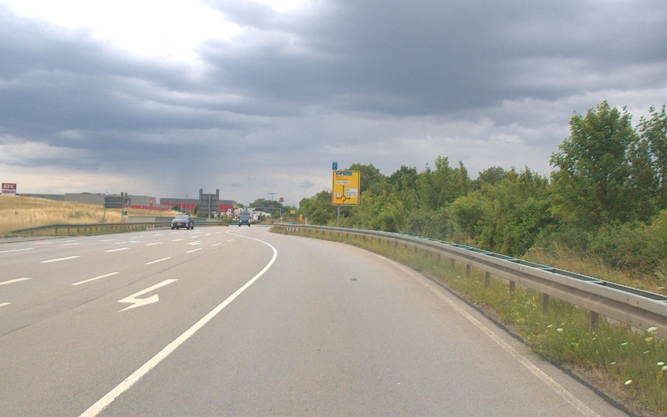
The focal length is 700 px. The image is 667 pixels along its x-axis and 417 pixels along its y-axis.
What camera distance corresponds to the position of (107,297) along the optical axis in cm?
1275

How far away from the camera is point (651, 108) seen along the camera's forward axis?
2030 centimetres

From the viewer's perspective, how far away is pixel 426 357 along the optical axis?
748cm

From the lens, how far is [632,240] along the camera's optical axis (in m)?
17.5

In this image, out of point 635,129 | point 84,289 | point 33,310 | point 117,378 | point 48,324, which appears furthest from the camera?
point 635,129

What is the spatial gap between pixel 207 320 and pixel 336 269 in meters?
9.19

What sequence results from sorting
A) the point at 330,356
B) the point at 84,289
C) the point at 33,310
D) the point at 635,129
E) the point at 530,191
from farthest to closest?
the point at 530,191 > the point at 635,129 > the point at 84,289 > the point at 33,310 > the point at 330,356

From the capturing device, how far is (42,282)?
15.5 metres

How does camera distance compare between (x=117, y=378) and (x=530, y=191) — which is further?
(x=530, y=191)

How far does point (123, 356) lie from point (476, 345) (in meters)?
4.00

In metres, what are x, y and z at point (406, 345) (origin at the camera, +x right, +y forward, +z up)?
(0.84, 8.06, -1.52)

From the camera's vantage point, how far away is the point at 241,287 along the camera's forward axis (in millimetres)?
14404

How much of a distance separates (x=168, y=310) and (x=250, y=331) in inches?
94.4

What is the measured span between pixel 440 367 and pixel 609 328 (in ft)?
6.87

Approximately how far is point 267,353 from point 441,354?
6.29ft

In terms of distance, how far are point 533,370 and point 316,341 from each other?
2.65m

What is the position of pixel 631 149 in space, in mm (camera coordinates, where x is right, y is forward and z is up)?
(8623, 19969, 1622)

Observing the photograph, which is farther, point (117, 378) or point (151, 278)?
point (151, 278)

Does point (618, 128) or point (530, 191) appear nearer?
point (618, 128)

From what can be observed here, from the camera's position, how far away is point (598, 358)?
6.83 metres

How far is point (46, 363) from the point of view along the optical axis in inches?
280

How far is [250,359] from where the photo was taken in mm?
7331

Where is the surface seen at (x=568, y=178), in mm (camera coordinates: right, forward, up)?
(7517, 22182, 906)
